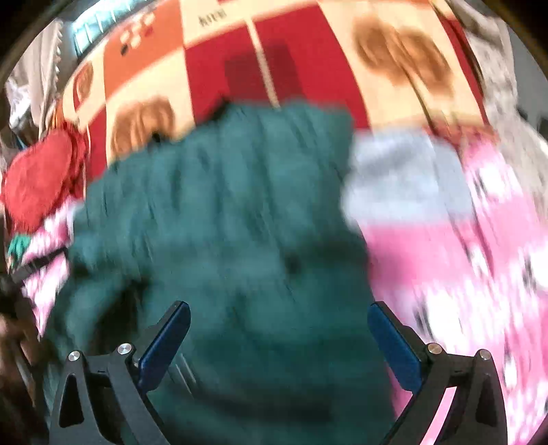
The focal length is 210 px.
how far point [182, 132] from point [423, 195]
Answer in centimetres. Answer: roughly 37.9 cm
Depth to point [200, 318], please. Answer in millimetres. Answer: roughly 147 mm
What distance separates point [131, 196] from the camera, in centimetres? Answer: roughly 19.7 cm
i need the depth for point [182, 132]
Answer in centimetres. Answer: roughly 30.7 cm
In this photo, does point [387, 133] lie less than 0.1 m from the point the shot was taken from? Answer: no
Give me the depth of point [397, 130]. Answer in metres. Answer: roughly 0.216 m
